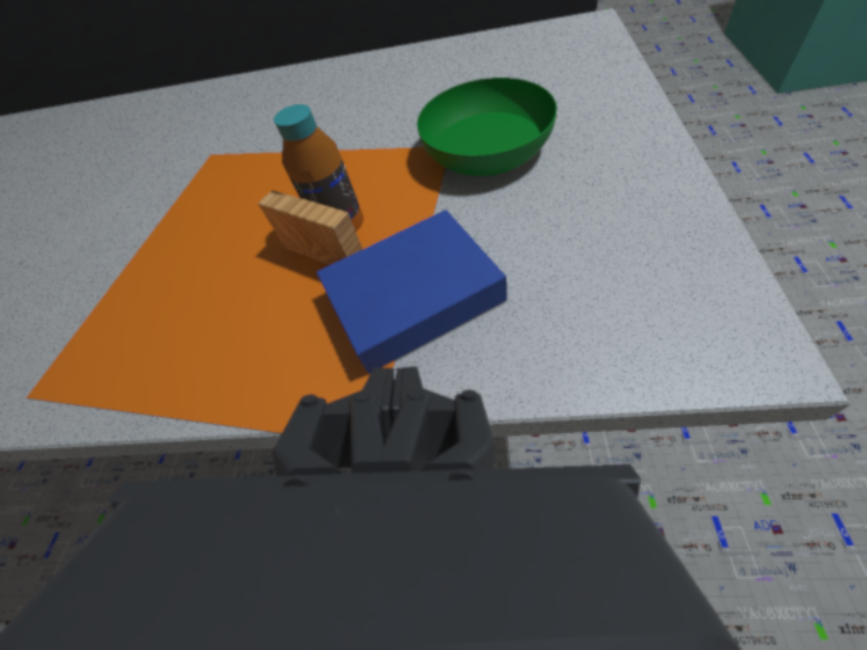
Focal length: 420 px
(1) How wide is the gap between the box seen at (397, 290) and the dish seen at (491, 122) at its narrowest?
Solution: 0.062 metres
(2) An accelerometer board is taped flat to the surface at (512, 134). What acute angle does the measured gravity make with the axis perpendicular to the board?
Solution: 0 degrees
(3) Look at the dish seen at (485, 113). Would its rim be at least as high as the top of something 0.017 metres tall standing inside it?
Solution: Yes
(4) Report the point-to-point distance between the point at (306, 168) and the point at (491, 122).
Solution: 0.226 metres
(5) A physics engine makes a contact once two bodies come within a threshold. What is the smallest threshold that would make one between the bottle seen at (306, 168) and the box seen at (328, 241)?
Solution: 0.006 metres
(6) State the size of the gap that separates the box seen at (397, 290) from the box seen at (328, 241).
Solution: 0.007 metres
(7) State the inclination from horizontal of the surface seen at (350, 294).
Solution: 0 degrees
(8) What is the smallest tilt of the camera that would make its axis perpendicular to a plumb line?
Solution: 54 degrees
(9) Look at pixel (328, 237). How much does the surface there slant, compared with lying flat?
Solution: 90 degrees
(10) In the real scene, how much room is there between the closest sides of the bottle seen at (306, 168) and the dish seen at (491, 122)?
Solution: 0.083 metres
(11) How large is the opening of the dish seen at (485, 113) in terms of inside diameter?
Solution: 0.136 metres
